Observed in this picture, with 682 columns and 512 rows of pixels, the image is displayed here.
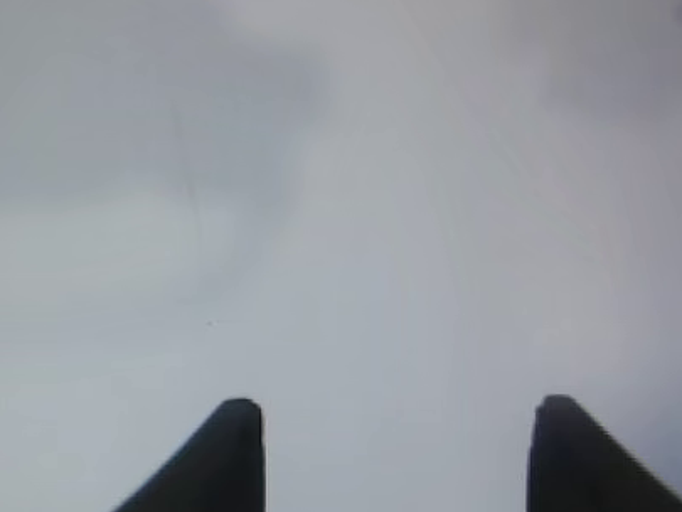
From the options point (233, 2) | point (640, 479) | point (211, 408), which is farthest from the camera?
point (211, 408)

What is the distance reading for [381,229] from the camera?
10.00 inches

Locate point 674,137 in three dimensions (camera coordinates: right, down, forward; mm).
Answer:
(103, -37, 251)

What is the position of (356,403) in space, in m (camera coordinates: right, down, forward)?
(0.005, 0.047, 0.264)

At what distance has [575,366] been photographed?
264mm

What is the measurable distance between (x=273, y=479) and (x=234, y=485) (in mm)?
174

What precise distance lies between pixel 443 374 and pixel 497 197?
0.193 ft

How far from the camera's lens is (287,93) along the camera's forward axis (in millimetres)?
246

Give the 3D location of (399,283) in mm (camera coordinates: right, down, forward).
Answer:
(18, 9, 257)

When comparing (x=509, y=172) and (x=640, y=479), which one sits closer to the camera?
(x=640, y=479)

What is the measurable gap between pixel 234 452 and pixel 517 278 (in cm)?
17.2

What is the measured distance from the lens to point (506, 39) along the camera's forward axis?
0.801 ft

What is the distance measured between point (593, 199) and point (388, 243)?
0.07 m

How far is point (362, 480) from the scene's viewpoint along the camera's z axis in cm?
26.9

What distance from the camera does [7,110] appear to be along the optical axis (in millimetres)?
245

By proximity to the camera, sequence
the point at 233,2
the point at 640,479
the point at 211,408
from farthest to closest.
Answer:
1. the point at 211,408
2. the point at 233,2
3. the point at 640,479

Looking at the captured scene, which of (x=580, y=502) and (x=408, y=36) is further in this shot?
(x=408, y=36)

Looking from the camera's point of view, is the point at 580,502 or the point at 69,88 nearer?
the point at 580,502

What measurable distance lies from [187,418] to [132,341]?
3.0cm

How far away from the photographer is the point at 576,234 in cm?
25.6

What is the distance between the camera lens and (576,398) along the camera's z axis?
26.6 centimetres

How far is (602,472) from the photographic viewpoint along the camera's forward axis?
0.09 metres
